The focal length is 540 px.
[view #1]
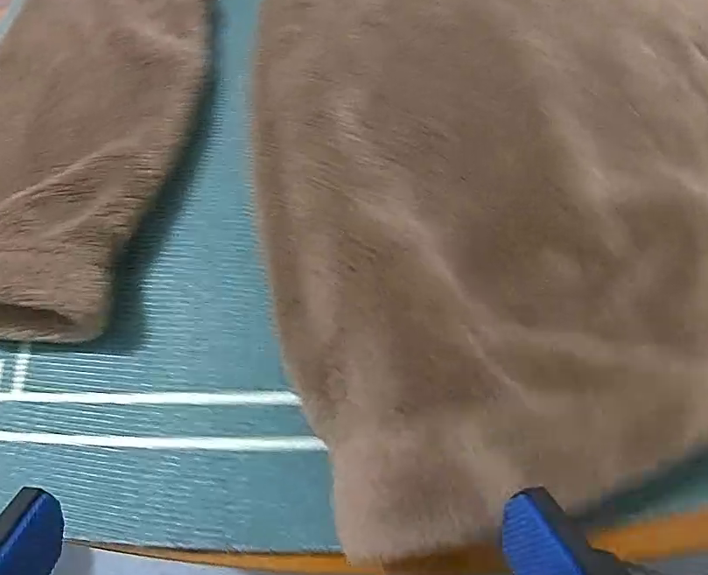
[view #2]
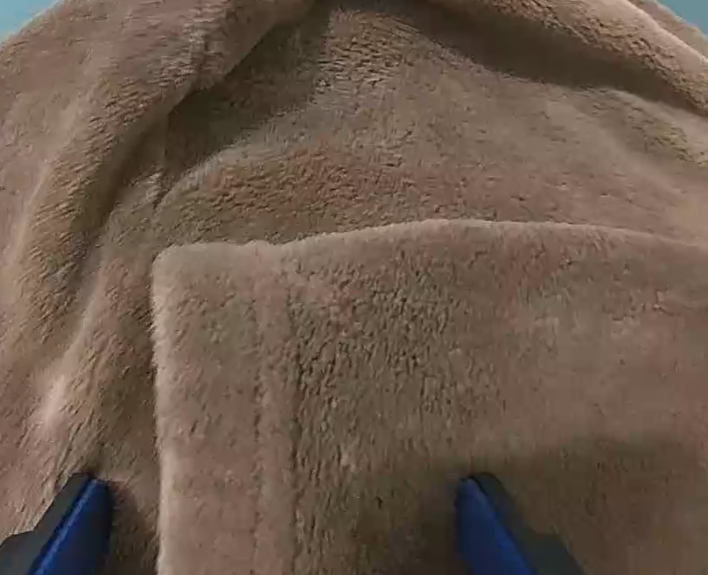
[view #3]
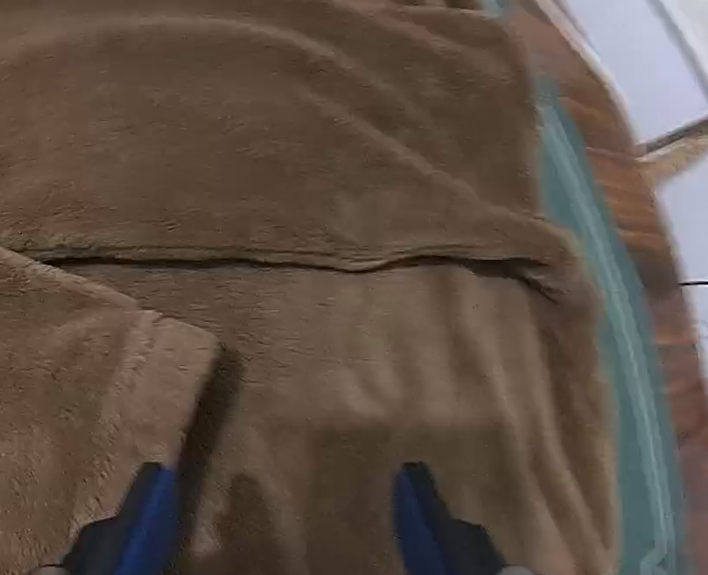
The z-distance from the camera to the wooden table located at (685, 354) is 384 millimetres.
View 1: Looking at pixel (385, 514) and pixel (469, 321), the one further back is pixel (469, 321).
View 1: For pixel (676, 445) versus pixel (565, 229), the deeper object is pixel (565, 229).
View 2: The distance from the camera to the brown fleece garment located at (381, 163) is 138 millimetres.
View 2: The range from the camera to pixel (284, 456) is 99 millimetres.
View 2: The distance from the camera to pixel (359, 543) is 99 millimetres.
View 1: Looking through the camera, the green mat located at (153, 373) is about 161 millimetres away.
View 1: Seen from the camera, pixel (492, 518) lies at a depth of 136 millimetres.
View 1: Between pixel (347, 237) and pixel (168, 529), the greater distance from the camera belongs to pixel (347, 237).
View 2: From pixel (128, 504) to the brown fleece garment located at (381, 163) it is 102 millimetres.
